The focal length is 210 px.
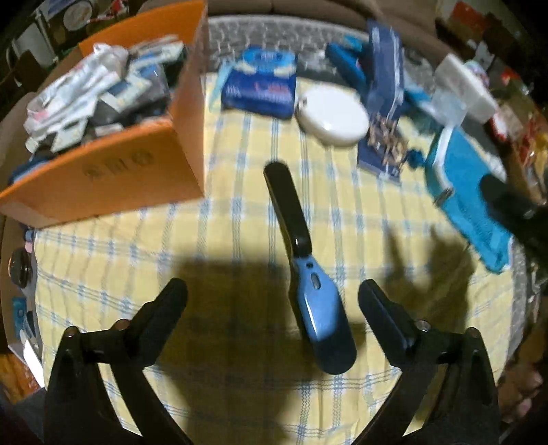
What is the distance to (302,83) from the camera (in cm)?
23.5

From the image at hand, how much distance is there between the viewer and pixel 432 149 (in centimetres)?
22.1

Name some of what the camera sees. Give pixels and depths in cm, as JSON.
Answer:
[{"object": "yellow checked cloth", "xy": [240, 212], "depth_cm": 17.2}]

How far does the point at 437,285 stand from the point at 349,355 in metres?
0.140

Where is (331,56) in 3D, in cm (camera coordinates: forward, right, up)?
(25.9, 9.8, 27.0)

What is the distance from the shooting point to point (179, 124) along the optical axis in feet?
0.340

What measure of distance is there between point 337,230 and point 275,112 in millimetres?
135

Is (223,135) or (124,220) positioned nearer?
(124,220)

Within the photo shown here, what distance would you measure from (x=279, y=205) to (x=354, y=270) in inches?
3.29

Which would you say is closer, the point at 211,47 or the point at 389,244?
the point at 389,244

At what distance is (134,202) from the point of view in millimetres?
153

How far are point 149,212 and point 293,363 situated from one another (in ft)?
0.569

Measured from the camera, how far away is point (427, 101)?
221 millimetres

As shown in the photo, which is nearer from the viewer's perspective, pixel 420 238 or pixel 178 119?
pixel 178 119

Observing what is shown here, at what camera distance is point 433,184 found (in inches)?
7.62

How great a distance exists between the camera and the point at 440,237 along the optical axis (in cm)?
18.7

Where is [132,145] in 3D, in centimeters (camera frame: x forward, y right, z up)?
(9.3, -7.7, 4.2)

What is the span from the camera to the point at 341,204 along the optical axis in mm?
184
